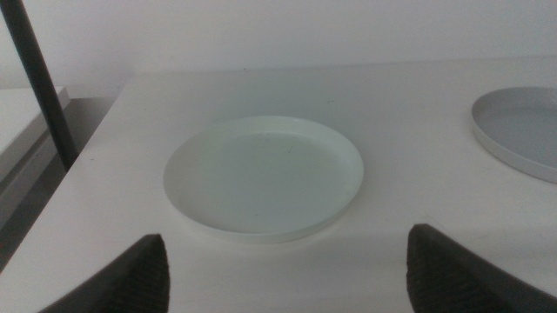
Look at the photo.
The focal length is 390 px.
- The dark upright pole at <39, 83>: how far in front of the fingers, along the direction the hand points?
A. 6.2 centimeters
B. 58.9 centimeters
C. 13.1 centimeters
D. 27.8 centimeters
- D
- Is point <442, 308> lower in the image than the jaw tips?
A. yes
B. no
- A
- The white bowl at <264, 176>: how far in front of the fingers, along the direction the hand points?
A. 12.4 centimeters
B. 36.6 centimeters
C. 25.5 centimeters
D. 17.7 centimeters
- C
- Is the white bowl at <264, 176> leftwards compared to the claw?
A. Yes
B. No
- A
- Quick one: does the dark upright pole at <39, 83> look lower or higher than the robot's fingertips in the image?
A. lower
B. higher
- B
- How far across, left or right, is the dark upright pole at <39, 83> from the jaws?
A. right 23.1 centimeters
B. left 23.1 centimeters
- B
